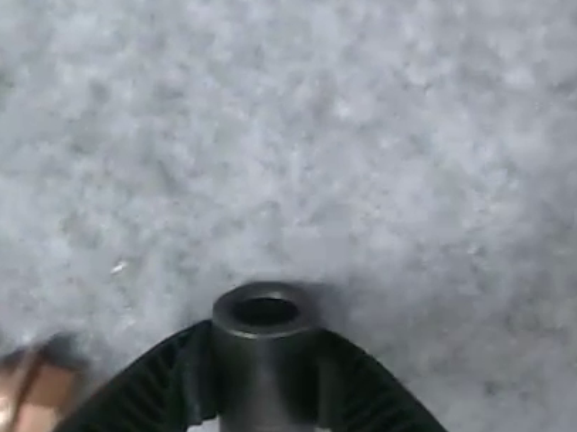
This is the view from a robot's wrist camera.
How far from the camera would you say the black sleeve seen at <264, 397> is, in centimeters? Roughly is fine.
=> ~11 cm.
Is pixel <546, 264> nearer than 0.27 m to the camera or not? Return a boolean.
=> True
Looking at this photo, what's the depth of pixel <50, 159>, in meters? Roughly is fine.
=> ~0.11 m.
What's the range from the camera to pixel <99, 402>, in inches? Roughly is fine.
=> ~4 in.
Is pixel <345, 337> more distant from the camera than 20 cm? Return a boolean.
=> False
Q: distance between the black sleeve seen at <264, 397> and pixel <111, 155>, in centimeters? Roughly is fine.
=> ~5 cm.
